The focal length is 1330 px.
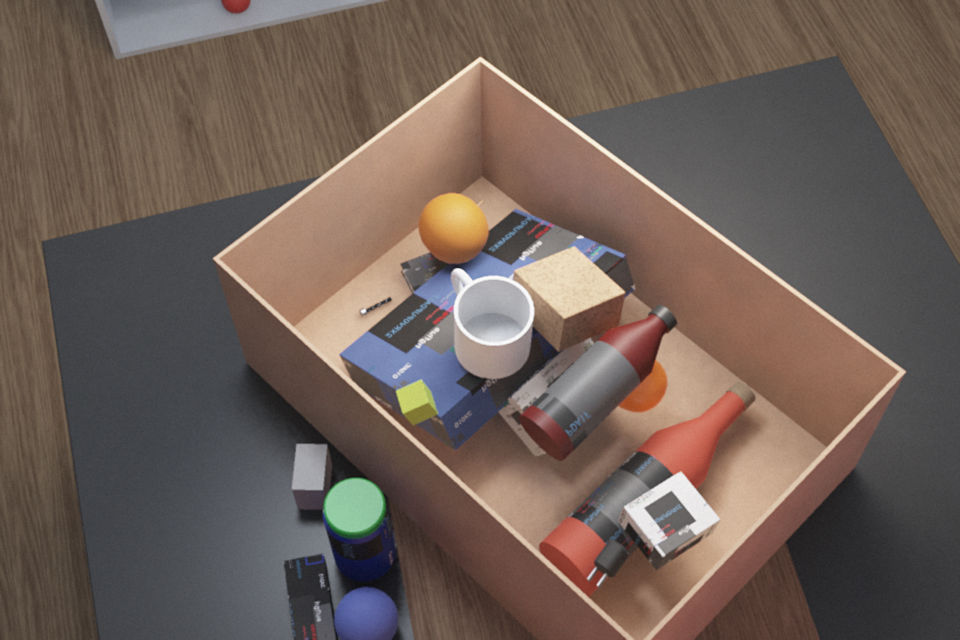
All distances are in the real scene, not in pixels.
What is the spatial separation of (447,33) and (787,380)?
1501 mm

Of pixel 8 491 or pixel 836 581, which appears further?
pixel 8 491

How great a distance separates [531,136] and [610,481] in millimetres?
423

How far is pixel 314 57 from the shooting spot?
107.89 inches

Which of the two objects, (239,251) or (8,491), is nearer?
(239,251)

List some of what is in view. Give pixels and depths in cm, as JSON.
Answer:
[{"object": "block", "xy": [416, 402], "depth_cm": 139.2}, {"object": "jar", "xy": [359, 529], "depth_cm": 133.7}]

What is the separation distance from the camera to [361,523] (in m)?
1.340

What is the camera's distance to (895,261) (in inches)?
65.38

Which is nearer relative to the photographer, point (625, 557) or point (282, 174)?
point (625, 557)

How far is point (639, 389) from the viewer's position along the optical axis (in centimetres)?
143.1

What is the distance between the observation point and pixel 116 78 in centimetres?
271.6

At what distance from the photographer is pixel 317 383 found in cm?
141.2

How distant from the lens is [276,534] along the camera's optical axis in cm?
147.7

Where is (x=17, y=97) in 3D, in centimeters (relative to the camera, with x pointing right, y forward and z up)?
(-93.7, 269.2, 45.1)

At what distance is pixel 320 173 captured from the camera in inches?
101.62

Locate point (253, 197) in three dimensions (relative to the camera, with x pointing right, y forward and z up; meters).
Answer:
(-0.294, 1.724, 0.159)

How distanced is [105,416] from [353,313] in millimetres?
316

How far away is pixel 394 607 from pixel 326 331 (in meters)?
0.377
